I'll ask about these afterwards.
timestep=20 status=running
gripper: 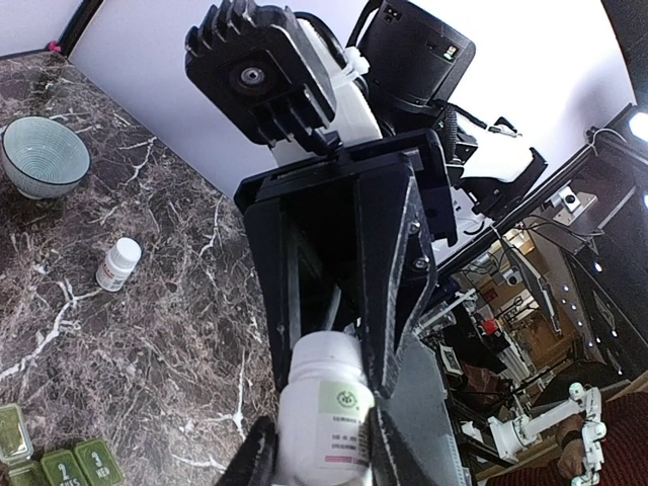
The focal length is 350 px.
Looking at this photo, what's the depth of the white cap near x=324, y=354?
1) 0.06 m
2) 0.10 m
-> 2
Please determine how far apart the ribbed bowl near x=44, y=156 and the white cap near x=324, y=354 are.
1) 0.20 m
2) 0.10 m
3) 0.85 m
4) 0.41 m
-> 4
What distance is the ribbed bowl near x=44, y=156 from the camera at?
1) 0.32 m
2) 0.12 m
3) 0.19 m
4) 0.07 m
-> 1
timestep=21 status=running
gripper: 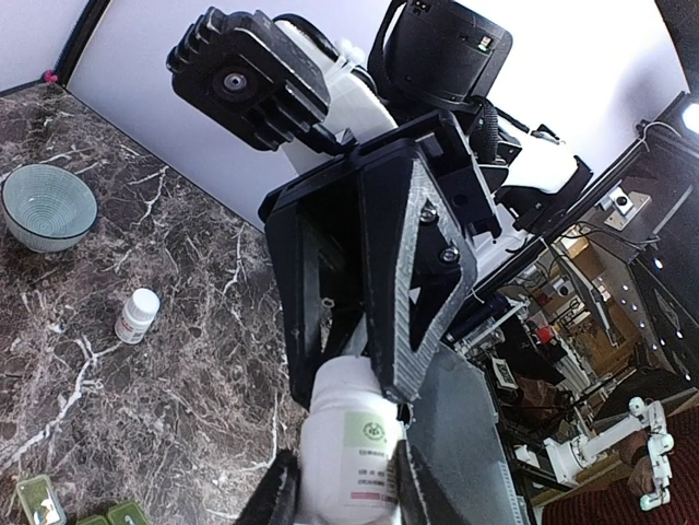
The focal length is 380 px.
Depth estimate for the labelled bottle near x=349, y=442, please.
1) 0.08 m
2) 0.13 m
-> 1
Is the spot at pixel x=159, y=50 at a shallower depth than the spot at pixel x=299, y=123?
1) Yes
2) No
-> 2
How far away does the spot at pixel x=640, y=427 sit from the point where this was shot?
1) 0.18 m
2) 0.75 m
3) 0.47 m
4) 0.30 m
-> 2
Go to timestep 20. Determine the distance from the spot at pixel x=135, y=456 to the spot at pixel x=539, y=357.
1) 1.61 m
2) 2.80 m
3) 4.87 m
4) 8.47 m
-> 3
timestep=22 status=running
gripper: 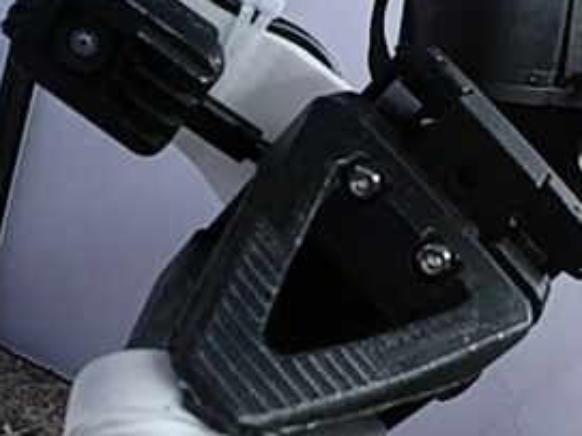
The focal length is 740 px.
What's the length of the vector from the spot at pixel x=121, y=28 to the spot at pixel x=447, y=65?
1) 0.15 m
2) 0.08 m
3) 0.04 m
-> 2
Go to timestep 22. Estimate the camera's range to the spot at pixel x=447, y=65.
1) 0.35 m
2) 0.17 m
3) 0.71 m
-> 2
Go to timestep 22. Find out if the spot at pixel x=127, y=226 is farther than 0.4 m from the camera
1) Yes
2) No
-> 1
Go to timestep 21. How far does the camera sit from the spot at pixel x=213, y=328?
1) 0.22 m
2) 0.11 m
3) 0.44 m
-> 3
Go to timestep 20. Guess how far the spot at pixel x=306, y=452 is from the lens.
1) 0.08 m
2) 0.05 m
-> 1
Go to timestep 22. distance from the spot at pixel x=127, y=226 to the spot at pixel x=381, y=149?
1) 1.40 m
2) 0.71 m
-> 2
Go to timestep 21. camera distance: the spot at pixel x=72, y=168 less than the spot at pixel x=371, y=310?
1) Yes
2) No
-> 2
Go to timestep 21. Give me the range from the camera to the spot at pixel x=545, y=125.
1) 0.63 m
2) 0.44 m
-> 1
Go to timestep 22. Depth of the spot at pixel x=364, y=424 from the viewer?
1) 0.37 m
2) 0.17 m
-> 2
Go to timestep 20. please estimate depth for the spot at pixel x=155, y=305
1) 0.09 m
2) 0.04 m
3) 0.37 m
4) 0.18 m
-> 3
